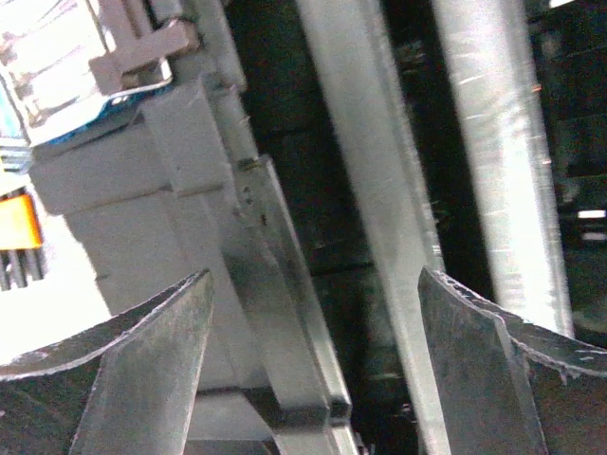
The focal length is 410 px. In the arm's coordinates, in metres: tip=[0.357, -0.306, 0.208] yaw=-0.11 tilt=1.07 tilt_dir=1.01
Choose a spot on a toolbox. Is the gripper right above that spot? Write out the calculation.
Toolbox: at (291, 312)
Going straight down, the gripper lands at: (308, 279)
Offset right in the image ~ -0.008 m
Offset up in the image ~ -0.011 m
Image right, in the arm's axes = (cos(yaw), sin(yaw)) = (cos(-0.11), sin(-0.11)) = (0.994, -0.110)
Image up, in the arm's axes = (-sin(yaw), cos(yaw)) = (0.110, 0.994)
Move = offset right * image right + offset up * image up = -0.008 * (0.994, -0.110) + (-0.011) * (0.110, 0.994) = (-0.009, -0.010) m
New position = tip + move = (0.357, -0.306) + (-0.009, -0.010) = (0.348, -0.316) m
Length of the move = sqrt((-0.009)**2 + (-0.010)**2) = 0.013 m
Lined up (within 0.02 m)? 0.013 < 0.02, so yes
